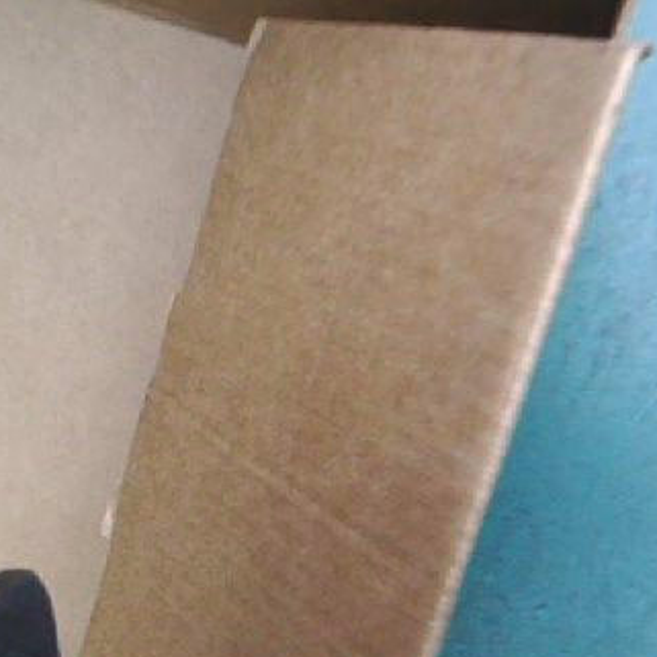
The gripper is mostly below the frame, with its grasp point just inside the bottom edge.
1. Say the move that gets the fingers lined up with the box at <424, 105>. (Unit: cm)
left by 0.0 cm / up by 5.6 cm
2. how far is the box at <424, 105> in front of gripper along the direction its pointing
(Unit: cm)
around 6.6 cm
